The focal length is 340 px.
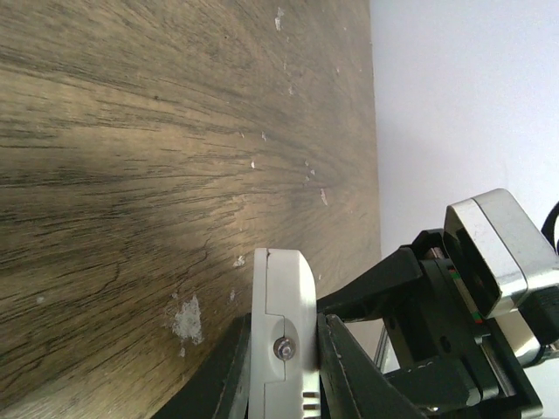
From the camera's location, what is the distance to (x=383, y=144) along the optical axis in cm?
71.9

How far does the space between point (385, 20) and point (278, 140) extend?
0.63 meters

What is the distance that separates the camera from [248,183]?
0.18 m

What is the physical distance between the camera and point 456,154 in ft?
2.21

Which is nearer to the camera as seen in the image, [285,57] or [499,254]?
[499,254]

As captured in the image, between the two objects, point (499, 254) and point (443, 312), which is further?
point (443, 312)

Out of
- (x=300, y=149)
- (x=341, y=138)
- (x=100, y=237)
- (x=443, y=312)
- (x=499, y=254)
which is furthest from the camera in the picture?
(x=341, y=138)

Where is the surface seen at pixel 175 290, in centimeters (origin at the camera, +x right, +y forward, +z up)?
(-3.9, 12.3, -2.8)

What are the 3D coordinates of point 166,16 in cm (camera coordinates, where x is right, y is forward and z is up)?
(-4.2, 12.3, 7.1)

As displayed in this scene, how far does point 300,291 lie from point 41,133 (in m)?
0.07

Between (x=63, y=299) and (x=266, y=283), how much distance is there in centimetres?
5.1

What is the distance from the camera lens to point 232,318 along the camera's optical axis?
159mm

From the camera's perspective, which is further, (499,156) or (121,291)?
(499,156)

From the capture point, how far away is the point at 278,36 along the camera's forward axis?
224 millimetres

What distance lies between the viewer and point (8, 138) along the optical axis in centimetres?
7.4

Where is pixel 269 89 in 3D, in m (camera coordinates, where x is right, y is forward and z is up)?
(-0.008, 0.207, 0.075)

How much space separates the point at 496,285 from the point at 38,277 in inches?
5.57

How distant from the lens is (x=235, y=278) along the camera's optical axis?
0.535 ft

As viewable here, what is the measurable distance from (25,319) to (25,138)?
0.04m

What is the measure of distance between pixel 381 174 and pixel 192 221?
644 mm

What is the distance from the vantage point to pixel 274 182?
210 millimetres

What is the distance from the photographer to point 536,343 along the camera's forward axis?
17.0 centimetres

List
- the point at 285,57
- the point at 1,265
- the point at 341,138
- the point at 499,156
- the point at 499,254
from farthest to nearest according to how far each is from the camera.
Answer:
the point at 499,156
the point at 341,138
the point at 285,57
the point at 499,254
the point at 1,265
